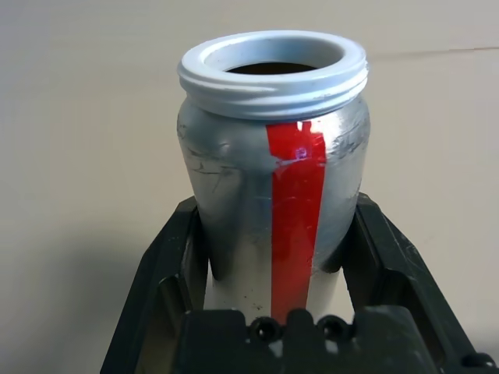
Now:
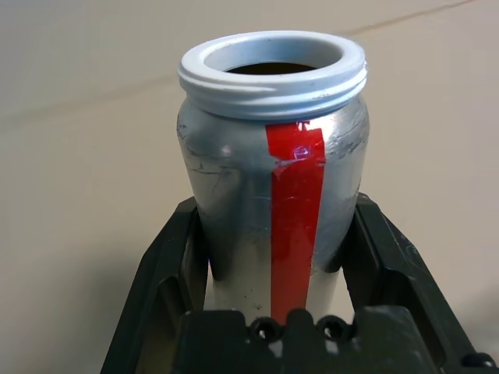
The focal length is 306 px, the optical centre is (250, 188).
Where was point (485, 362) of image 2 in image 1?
on the gripper
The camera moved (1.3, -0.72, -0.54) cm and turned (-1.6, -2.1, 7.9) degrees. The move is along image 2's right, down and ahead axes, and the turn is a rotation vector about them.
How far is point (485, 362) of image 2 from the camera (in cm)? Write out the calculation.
Same point in image 1: it moves with the camera, so can't triangulate
Depth ≈ 5.6 cm
